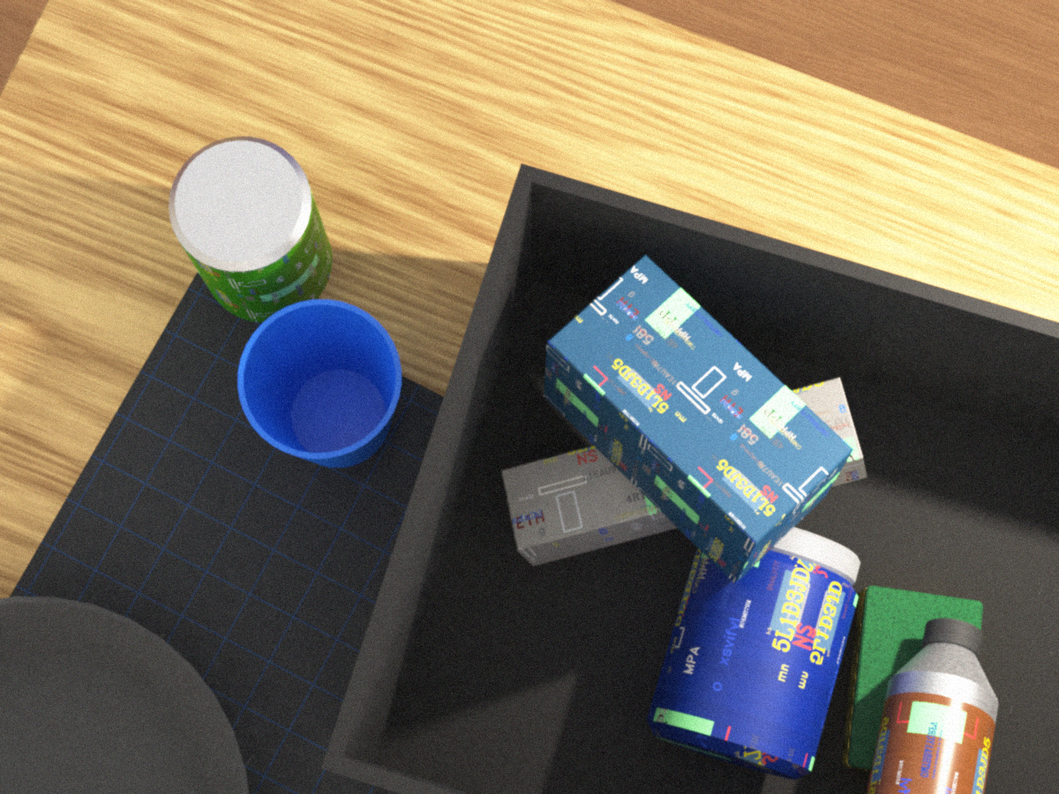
[request] How far is the spot at (856,682) located from the spot at (581,651)? Give it in cm.
[reply] About 14.9 cm.
[request] Calculate the distance from the can at pixel (251,227) to the bottle at pixel (937,717). Give it in cm.
[reply] About 42.7 cm.
[request] What depth would a depth sensor at the camera report for the can at pixel (251,227)? Give it in cm.
[reply] About 90.3 cm.
[request] distance from camera to the box at pixel (691,418)? Give it in cm.
[reply] About 82.8 cm.
[request] How long would a straight line from the box at pixel (691,418) to the jar at pixel (758,656) be? Give it in cm.
[reply] About 13.4 cm.
[request] Say the depth of the jar at pixel (758,656). Give it in cm.
[reply] About 87.4 cm.
[request] What is the depth value of the bottle at pixel (937,717)? Give it in cm.
[reply] About 87.2 cm.
